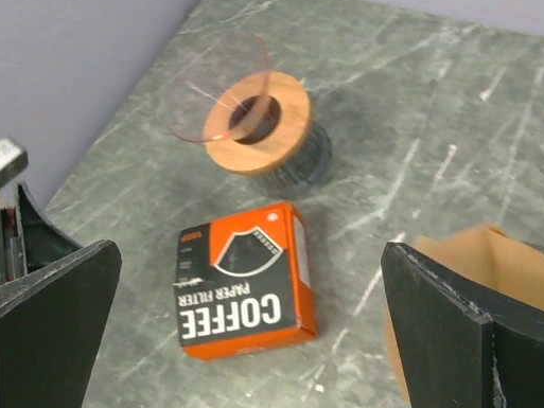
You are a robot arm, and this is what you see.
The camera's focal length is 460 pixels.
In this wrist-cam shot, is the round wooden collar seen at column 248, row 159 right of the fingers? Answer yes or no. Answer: No
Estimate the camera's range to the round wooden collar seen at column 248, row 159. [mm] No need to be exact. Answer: Approximately 460 millimetres.
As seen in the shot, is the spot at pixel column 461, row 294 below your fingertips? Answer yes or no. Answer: Yes.
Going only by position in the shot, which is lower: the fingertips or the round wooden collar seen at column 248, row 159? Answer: The fingertips.
